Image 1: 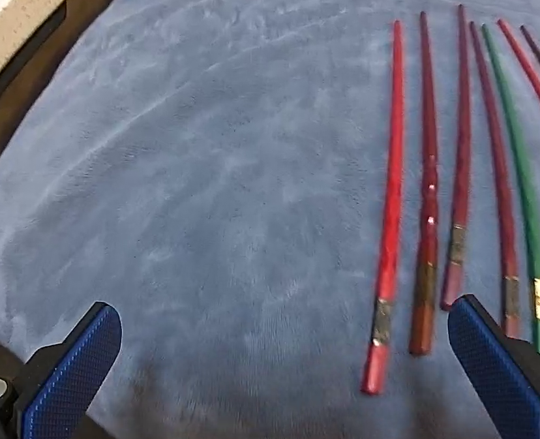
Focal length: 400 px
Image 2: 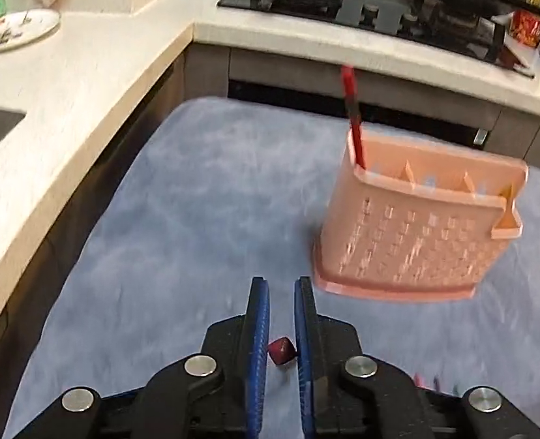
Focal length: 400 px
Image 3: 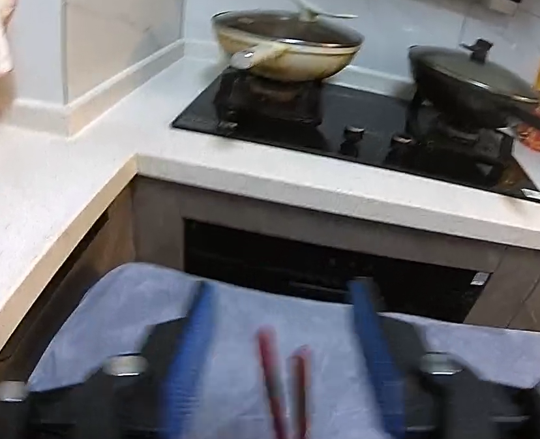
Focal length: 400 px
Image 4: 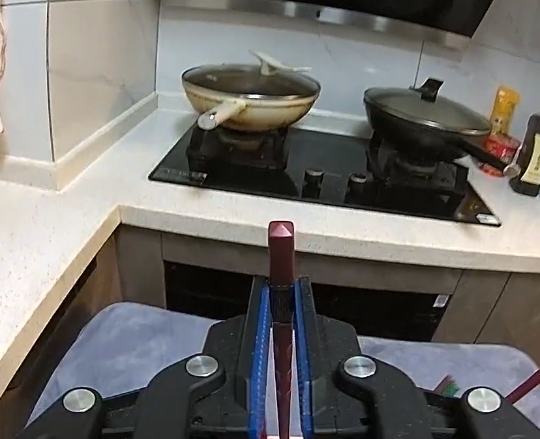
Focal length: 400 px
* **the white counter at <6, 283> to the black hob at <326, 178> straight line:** 0.663 m.
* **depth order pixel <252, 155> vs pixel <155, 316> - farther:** Pixel <252, 155>.
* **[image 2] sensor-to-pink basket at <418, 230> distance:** 0.321 m.
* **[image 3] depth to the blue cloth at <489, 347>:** 0.461 m.
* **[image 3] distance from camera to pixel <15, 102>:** 0.609 m.
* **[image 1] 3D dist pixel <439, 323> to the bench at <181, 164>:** 0.148 m.
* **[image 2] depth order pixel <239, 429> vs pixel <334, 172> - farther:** Pixel <334, 172>.
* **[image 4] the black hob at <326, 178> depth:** 0.875 m.
